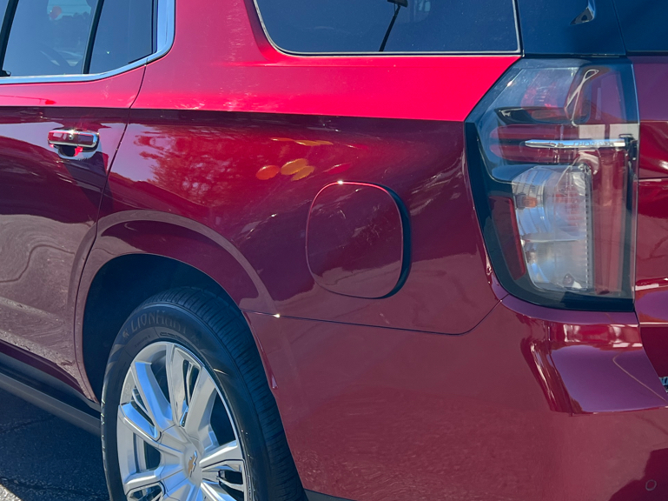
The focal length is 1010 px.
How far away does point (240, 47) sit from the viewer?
2450 mm

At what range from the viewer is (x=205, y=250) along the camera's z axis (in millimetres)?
2397

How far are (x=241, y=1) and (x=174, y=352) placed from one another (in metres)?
0.89

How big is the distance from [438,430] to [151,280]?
44.9 inches

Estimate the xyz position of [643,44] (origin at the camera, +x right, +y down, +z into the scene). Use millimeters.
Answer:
(574, -382, 1826)

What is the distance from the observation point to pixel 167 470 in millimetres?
2665

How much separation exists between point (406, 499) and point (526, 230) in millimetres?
627

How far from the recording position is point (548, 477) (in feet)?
5.87

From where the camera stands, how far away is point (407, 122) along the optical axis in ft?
6.34

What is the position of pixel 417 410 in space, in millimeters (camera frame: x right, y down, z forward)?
(163, 309, 1958)

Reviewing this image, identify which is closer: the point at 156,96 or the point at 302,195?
the point at 302,195

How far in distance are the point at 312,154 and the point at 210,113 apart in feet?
1.36

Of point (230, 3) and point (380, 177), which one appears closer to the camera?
point (380, 177)

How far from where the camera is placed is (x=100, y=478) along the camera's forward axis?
3668 mm

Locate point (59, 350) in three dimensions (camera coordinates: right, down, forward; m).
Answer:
(-0.83, 0.30, 3.12)

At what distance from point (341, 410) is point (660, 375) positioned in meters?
0.65

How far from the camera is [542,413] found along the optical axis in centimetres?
176

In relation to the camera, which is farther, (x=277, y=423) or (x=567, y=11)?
(x=277, y=423)

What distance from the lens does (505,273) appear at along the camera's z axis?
180 cm

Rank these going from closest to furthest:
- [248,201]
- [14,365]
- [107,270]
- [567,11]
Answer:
[567,11] < [248,201] < [107,270] < [14,365]

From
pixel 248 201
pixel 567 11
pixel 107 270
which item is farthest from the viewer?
pixel 107 270

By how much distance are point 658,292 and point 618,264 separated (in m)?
0.10

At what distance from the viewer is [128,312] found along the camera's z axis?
3.00 metres
